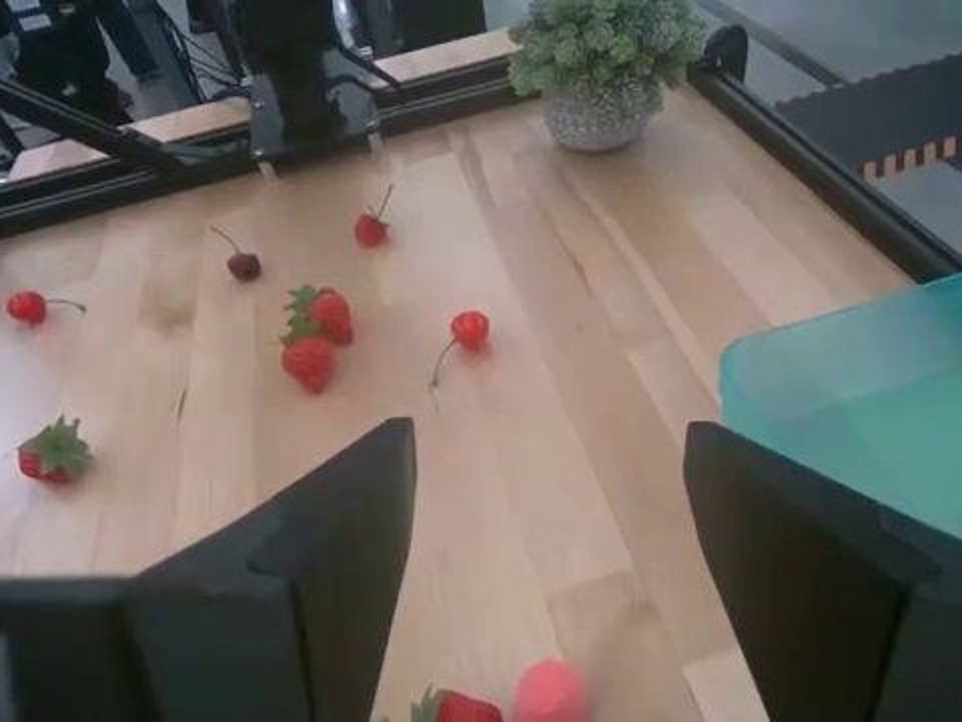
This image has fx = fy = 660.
Which way, right or left in the camera view, would the fruit at column 55, row 458 need to slide to close the horizontal gap with the stemmed strawberry at column 371, row 229?
Answer: Right.
If the fruit at column 55, row 458 is dragged toward the stemmed strawberry at column 371, row 229, which side of the fruit at column 55, row 458 leads, right or left?
Answer: Right.
Which vertical rule-of-thirds line is the red strawberry at column 309, row 349 nearer to: left or right?
Answer: Left.
Before grasping, the arm should get the red strawberry at column 309, row 349 into the image centre. Should the camera yaw right or left?
Answer: Left.
If this image loads line by line from the top down, which of the fruit at column 55, row 458 or the red strawberry at column 309, row 349 appears on screen first?
Answer: The red strawberry.
